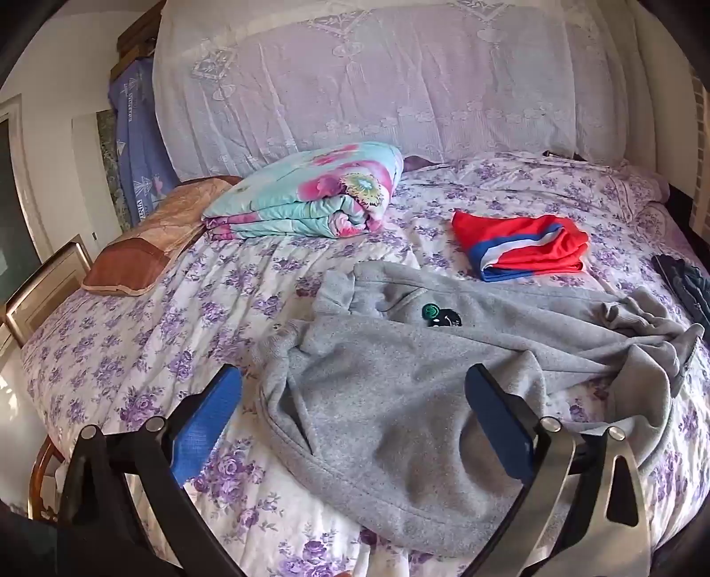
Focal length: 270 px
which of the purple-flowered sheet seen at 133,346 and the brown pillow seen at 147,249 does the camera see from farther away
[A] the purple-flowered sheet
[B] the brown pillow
B
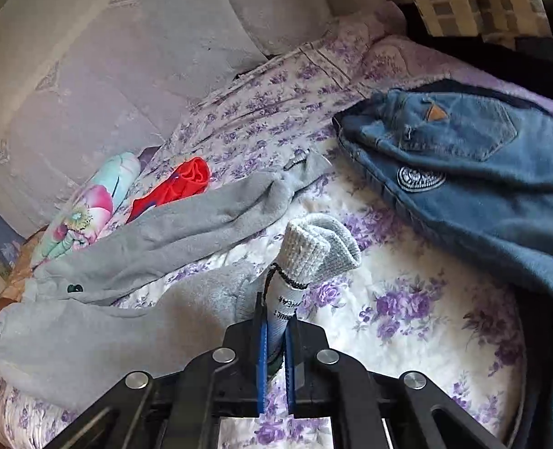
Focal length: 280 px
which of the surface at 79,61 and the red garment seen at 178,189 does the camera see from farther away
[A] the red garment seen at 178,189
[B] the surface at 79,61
B
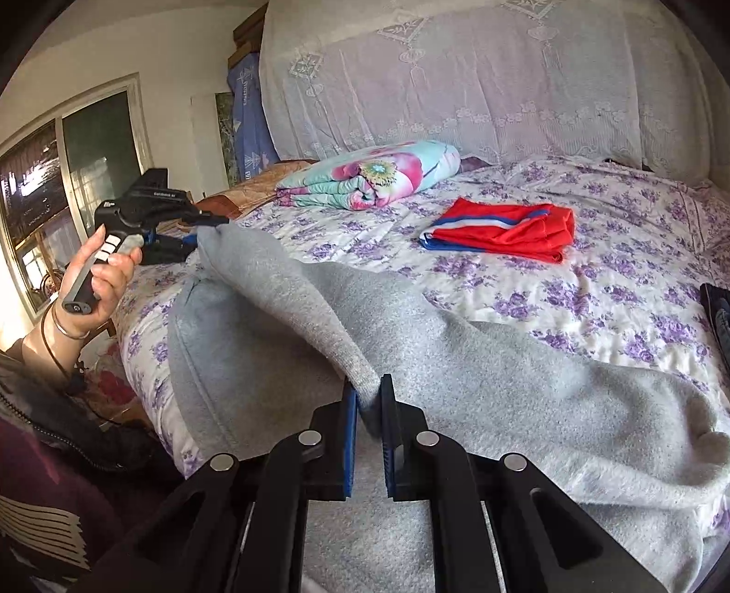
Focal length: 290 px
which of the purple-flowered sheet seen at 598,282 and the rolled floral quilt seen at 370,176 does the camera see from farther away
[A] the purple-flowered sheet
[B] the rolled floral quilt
B
